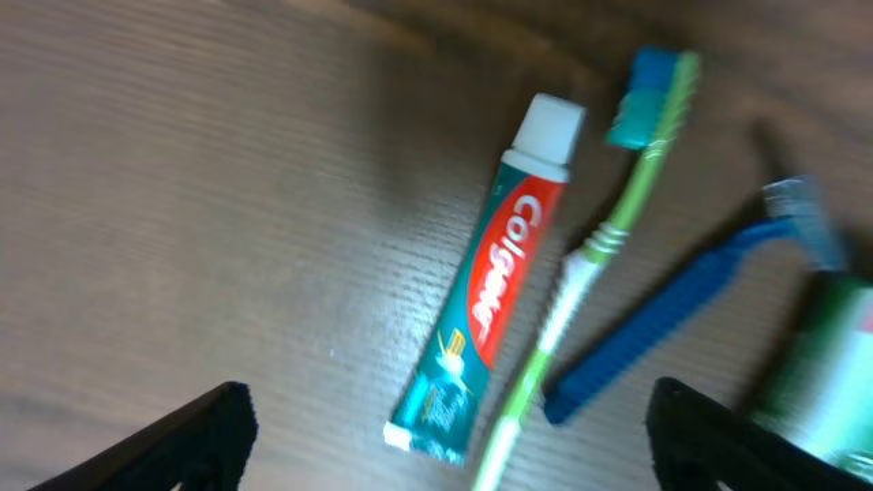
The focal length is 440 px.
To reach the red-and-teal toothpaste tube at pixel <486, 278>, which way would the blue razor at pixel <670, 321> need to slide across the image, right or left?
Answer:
left
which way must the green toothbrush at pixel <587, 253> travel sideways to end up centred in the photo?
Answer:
left
